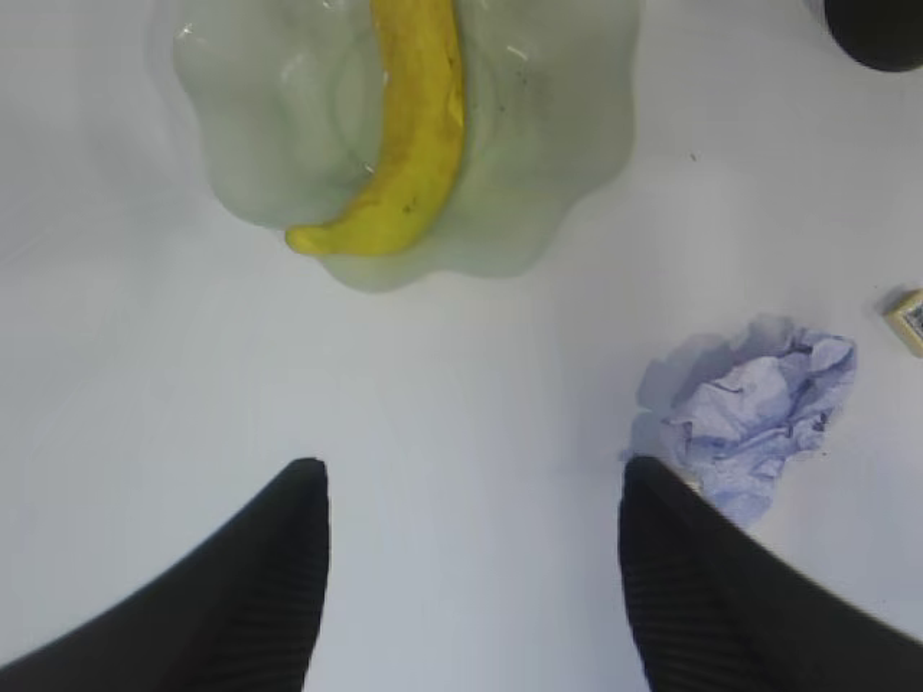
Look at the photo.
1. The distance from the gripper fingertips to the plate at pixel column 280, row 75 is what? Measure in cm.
31.5 centimetres
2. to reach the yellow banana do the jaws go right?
no
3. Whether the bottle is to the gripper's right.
yes
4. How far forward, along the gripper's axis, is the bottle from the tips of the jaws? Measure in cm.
31.1 centimetres
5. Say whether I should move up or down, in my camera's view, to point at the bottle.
up
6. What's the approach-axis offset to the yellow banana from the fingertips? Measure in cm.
23.2 centimetres
